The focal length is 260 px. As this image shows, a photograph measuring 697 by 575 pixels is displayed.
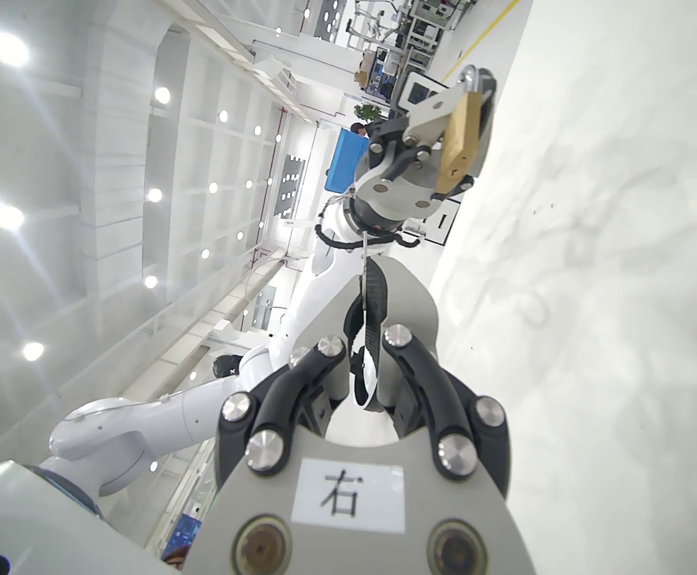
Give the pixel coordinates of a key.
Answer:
[364,246]

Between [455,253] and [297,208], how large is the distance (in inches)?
245.99

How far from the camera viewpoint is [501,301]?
0.946 feet

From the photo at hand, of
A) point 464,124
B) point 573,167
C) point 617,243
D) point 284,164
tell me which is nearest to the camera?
point 464,124

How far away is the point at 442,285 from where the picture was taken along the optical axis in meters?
0.46

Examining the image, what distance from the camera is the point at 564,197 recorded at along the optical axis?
23.2 cm

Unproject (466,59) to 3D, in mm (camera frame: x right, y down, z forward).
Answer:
(1427, -2563, 2947)

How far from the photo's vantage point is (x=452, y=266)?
436 mm

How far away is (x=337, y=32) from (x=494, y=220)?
682.8cm

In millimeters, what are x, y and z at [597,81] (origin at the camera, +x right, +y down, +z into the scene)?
(233, -178, 216)

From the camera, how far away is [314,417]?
0.08 meters

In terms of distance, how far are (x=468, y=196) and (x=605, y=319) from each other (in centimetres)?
31.9

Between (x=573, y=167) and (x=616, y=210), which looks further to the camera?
(x=573, y=167)

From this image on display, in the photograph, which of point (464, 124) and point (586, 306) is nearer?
point (464, 124)

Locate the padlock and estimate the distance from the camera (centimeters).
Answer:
[461, 143], 12.5 centimeters

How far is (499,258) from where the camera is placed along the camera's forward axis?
12.28 inches

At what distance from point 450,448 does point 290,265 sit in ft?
20.05

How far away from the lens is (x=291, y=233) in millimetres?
6052

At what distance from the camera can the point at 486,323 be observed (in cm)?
30.3
